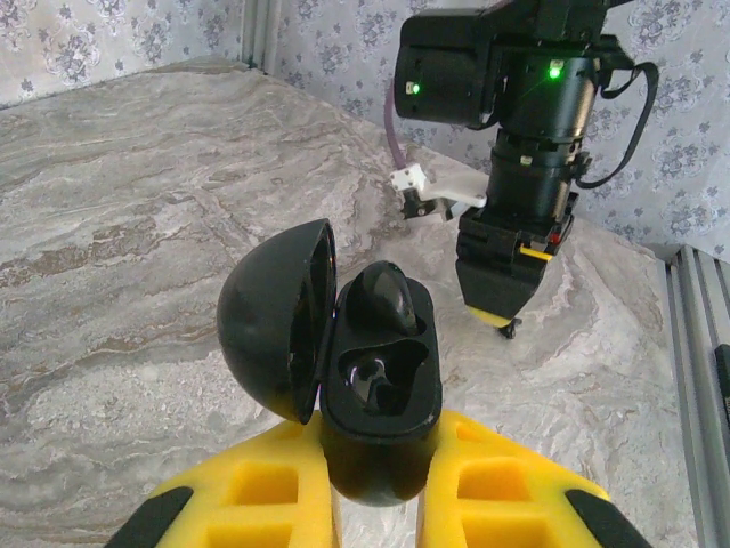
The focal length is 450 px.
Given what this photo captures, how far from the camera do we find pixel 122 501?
0.23 meters

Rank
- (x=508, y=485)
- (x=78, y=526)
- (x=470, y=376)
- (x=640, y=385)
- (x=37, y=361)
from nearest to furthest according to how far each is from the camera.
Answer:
(x=508, y=485) < (x=78, y=526) < (x=37, y=361) < (x=470, y=376) < (x=640, y=385)

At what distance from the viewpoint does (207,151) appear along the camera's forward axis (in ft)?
1.60

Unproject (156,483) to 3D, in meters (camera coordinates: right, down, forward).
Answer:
(-0.117, 0.114, 0.242)

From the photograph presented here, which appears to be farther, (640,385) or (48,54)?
(48,54)

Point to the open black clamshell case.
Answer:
[382, 394]

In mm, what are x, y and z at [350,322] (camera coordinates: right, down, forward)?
(-4, 9, 87)

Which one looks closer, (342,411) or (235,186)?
(342,411)

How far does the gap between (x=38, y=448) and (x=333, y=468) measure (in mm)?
250

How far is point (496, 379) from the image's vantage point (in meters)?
0.36

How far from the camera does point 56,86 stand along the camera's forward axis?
0.49m

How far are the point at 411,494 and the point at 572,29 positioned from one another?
0.26 metres

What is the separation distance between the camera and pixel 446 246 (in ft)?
1.56

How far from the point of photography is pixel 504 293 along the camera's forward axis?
1.068 ft

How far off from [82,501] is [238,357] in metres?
0.23

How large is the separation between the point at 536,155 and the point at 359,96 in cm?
50.8

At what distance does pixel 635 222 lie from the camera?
644mm

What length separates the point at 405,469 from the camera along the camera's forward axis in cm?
7.0
